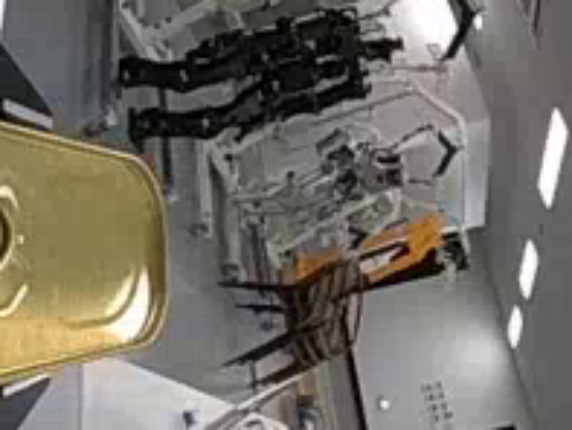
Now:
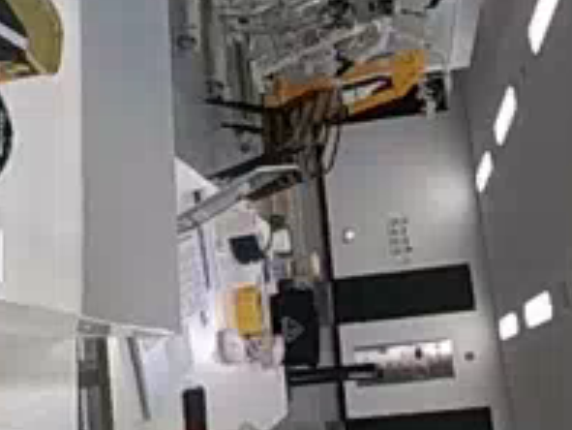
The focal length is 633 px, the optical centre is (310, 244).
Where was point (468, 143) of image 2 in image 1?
[495, 298]
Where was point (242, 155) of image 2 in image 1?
[263, 335]
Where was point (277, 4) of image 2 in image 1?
[287, 185]
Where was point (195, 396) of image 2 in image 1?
out of view
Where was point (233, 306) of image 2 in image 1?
out of view
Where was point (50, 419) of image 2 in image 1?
out of view
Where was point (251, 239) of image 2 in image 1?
out of view
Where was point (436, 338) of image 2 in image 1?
out of view
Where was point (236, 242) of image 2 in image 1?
out of view
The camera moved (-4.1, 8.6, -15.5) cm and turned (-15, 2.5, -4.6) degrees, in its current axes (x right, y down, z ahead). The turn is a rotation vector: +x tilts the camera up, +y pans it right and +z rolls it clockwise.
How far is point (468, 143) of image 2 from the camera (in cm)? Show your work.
Match in image 1: (495, 298)
Lens distortion: small
Corrected for the turn = (495, 298) rotated by (15, -2.5, 4.6) degrees = (469, 145)
Disparity in y = 145 − 143 = 2 px, too small to triangulate
Estimated depth ≈ 861.6 cm
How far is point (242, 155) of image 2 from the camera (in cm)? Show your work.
Match in image 1: (263, 335)
Lens distortion: small
Corrected for the turn = (263, 335) rotated by (15, -2.5, 4.6) degrees = (235, 163)
Disparity in y = 163 − 155 = 8 px, too small to triangulate
Estimated depth ≈ 497.4 cm
